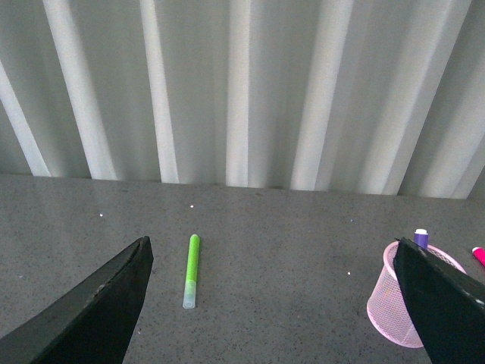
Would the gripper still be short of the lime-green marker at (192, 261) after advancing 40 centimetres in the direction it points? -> No
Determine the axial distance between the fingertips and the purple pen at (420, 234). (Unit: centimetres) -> Something like 21.1 centimetres.
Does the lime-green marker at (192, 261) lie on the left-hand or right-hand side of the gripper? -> The lime-green marker at (192, 261)? left.
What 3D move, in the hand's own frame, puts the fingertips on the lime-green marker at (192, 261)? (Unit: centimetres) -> Go 8.4 centimetres to the left, 25.9 centimetres down and 26.4 centimetres forward.
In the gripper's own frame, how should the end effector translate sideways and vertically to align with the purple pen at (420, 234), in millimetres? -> The sideways and vertical offset from the gripper's axis to the purple pen at (420, 234) is 209 millimetres to the right and 166 millimetres down.
